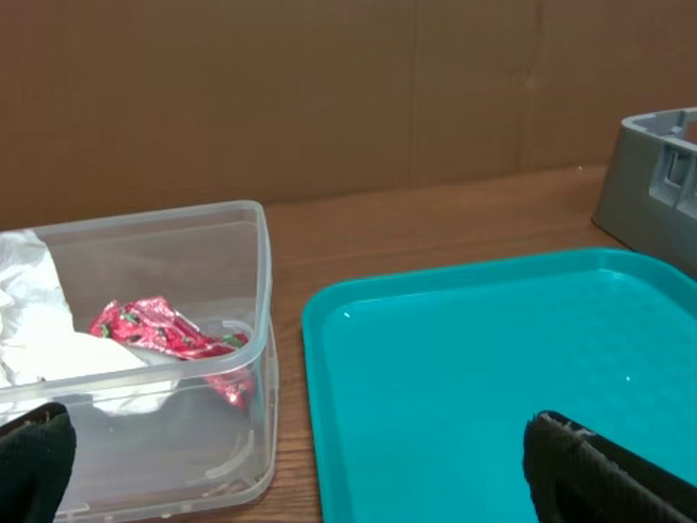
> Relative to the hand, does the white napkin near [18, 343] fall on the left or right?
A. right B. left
B
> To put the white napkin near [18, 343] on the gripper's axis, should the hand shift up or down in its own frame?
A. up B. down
B
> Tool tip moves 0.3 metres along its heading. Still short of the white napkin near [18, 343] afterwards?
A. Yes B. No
B
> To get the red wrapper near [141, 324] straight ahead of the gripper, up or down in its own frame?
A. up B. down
B
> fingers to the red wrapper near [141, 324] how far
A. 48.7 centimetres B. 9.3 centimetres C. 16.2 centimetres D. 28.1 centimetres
D
